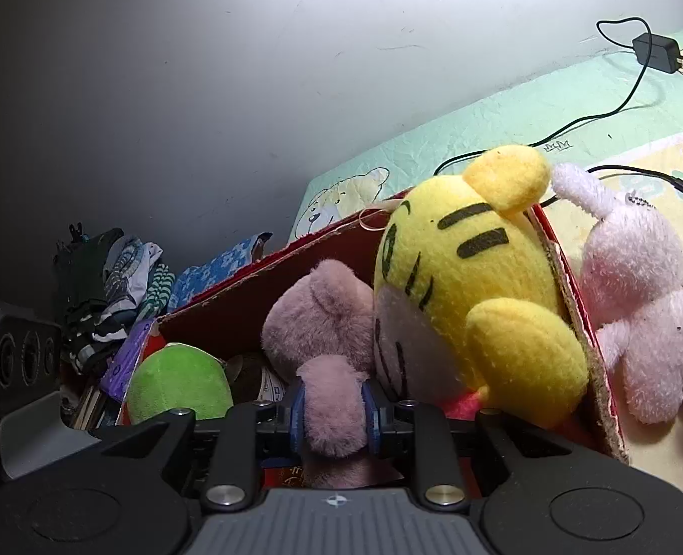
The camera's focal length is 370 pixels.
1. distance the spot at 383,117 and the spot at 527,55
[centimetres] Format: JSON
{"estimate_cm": 25.4}
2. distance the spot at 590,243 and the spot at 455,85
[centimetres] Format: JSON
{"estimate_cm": 41.9}
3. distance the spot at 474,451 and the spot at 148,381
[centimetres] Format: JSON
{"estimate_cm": 20.8}
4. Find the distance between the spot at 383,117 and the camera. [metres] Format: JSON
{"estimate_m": 0.554}
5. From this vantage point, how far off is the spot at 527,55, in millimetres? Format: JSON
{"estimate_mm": 436}
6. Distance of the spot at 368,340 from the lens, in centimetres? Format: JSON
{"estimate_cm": 15.8}
